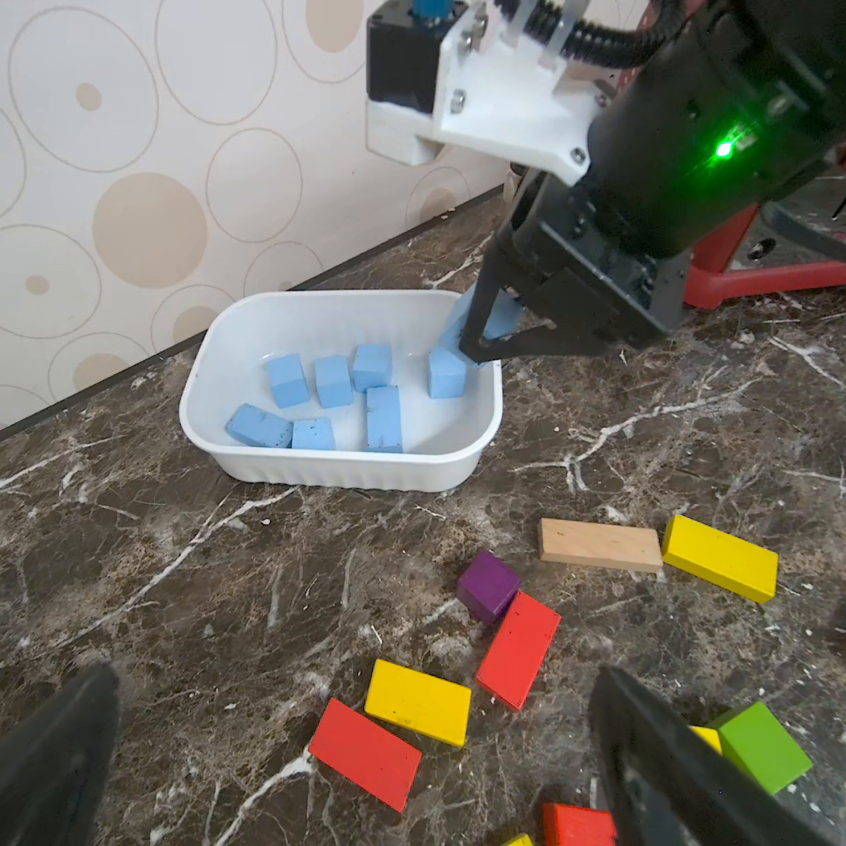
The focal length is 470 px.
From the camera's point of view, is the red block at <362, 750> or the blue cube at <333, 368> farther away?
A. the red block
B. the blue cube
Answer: B
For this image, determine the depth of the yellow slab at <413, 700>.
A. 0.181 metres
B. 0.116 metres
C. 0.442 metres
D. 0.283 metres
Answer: D
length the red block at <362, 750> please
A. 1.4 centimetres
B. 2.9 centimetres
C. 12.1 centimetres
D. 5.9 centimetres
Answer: D
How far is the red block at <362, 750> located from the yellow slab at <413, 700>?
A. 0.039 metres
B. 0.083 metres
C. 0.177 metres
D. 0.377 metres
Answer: A
